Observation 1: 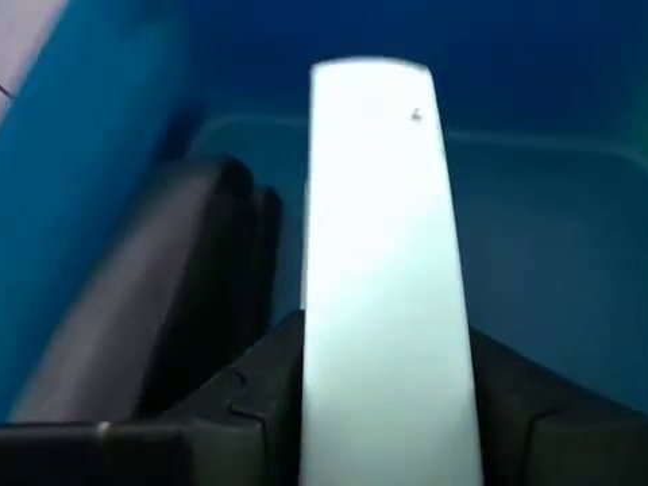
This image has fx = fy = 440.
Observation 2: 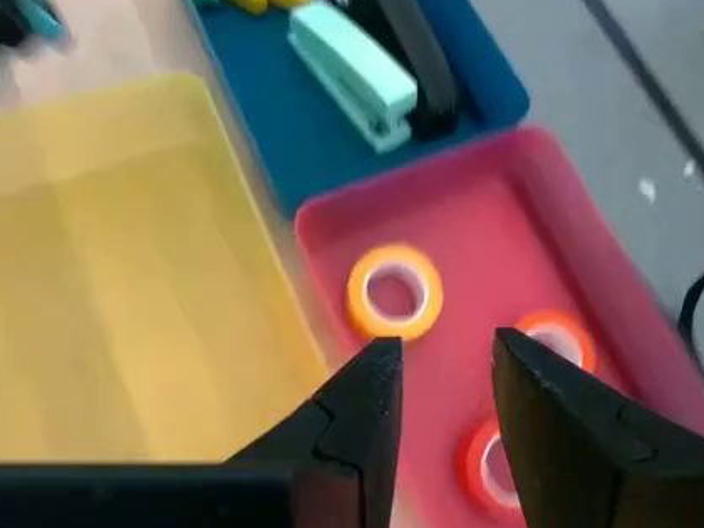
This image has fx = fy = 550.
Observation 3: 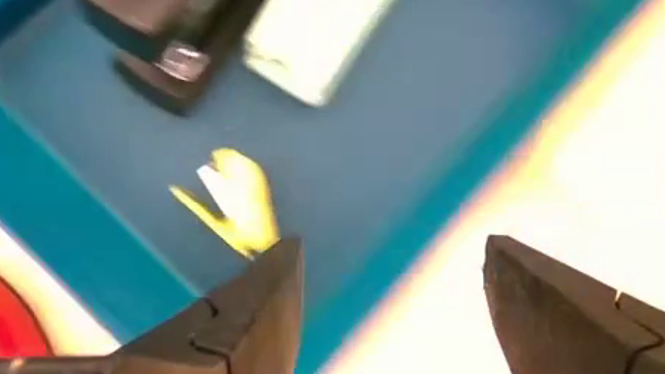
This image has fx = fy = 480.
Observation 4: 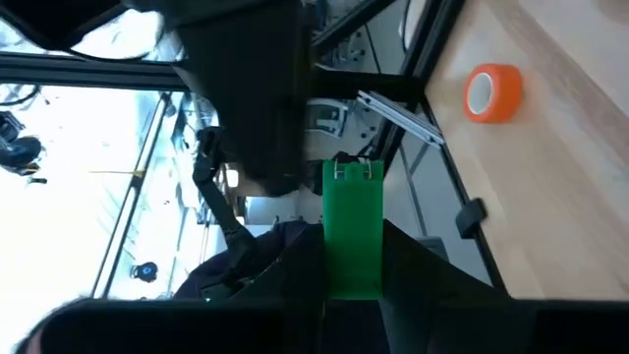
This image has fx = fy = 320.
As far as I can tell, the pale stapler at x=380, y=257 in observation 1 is 7.8 cm from the camera.
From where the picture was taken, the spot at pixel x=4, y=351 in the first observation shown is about 11.6 cm away.
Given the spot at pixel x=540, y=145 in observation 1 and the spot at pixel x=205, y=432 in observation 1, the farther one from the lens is the spot at pixel x=540, y=145 in observation 1.
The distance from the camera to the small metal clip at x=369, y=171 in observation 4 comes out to 9.0 cm.
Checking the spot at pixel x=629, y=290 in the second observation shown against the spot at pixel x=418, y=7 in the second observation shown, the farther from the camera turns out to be the spot at pixel x=418, y=7 in the second observation shown.
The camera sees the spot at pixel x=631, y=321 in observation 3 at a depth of 6.4 cm.
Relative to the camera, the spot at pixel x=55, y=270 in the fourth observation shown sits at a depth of 248.2 cm.
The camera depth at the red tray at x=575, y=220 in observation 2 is 35.7 cm.
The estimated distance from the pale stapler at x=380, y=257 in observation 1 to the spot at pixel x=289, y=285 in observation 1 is 6.7 cm.
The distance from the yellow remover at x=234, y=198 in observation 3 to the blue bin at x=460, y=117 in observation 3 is 10.3 cm.
